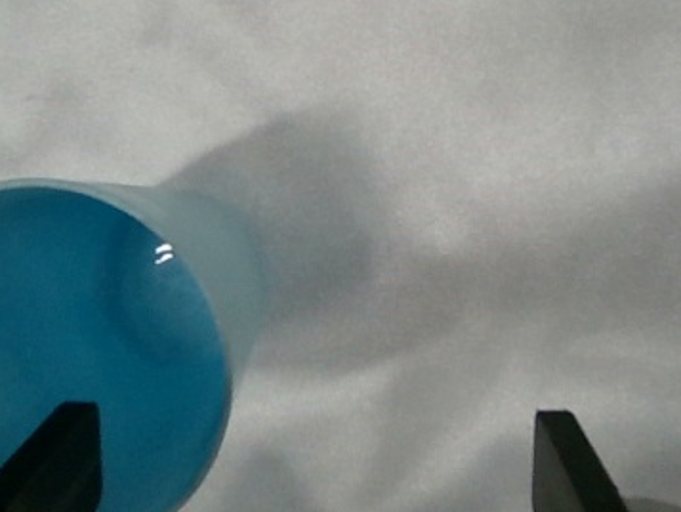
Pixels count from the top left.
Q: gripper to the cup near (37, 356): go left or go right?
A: Left.
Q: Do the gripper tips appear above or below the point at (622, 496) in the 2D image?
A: Above.
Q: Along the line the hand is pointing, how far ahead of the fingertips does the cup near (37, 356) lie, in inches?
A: Approximately 1.0 inches.
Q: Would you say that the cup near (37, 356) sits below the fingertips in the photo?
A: No.
